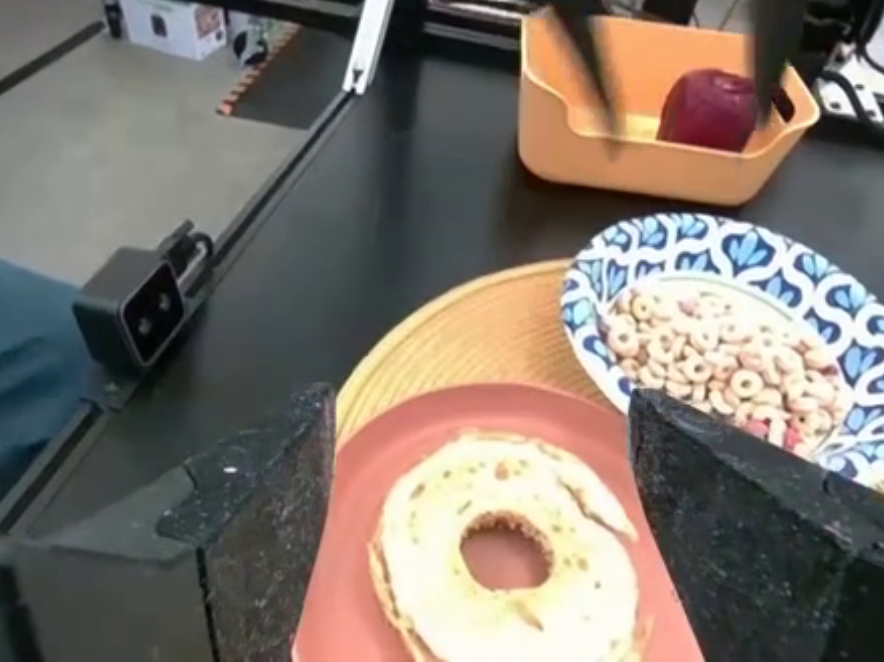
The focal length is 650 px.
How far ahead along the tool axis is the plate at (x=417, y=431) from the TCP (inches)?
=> 6.8 in in the pointing direction.
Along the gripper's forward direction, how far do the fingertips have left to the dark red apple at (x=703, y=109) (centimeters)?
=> 37.6 cm ahead.
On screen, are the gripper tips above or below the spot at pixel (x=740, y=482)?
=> In the picture, the gripper tips are above the spot at pixel (x=740, y=482).
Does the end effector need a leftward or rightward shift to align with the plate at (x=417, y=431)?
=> The plate at (x=417, y=431)? left.
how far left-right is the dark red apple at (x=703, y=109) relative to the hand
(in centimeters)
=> Should be 18.1 cm to the right.
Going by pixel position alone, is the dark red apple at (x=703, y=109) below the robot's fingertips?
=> No.
